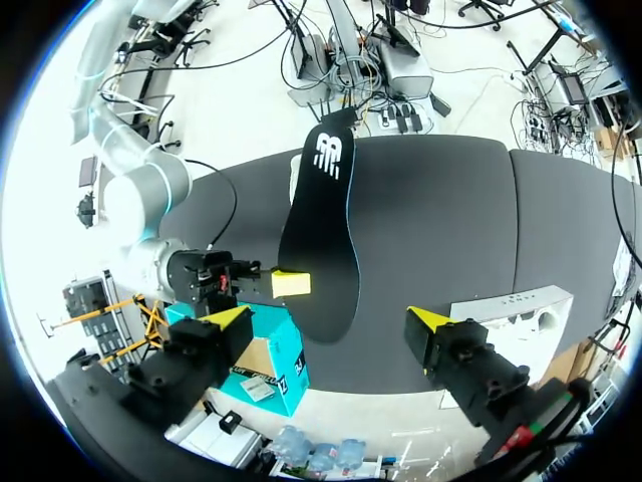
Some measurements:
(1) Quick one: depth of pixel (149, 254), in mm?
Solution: Maybe 216 mm.
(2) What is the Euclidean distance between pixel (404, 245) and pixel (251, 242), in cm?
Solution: Roughly 39.0 cm in a straight line.
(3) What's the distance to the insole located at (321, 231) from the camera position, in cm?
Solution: Around 22.0 cm.
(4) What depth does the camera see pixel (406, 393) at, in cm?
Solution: Its depth is about 47.5 cm.
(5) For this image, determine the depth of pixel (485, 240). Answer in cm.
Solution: Depth: 38.8 cm.
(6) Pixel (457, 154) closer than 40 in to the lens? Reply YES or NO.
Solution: YES
